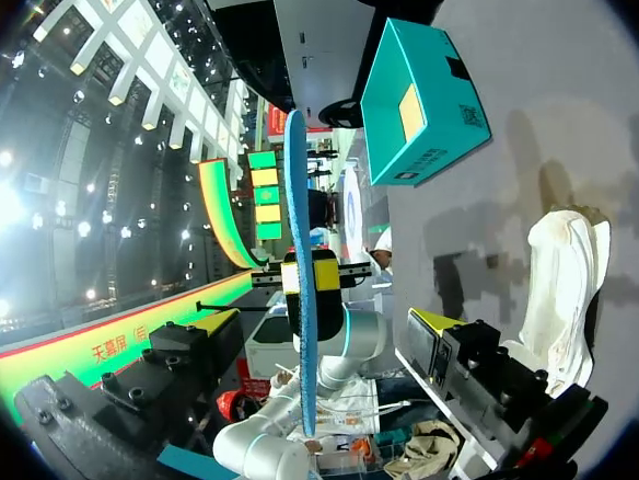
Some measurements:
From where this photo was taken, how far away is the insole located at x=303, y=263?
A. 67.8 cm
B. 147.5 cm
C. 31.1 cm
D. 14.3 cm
D.
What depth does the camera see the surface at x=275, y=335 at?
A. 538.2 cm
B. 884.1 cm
A.
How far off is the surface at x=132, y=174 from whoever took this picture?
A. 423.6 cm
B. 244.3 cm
A.
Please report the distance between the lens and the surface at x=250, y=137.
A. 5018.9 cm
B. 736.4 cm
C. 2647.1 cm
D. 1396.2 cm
B.
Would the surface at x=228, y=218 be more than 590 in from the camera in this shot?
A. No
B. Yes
A.
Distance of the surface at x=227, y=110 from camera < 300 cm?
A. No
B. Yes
A.
